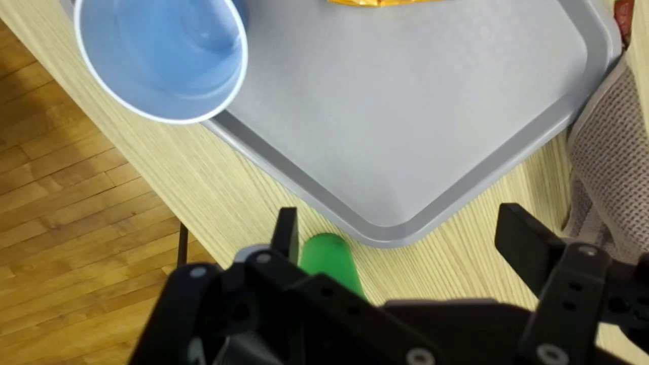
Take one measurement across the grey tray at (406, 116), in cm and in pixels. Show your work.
True size ≈ 34.5 cm
Opposite edges: (202, 124), (571, 124)
Size in pixels = 571 - 202 = 369 px
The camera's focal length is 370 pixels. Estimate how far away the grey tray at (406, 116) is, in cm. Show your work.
Depth = focal length * true size / size in pixels = 370 * 34.5 / 369 = 34.6 cm
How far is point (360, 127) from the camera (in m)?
0.361
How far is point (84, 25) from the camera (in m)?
0.201
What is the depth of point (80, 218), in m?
1.275
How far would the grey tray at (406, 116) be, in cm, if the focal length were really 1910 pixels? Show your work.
Depth = focal length * true size / size in pixels = 1910 * 34.5 / 369 = 178.6 cm
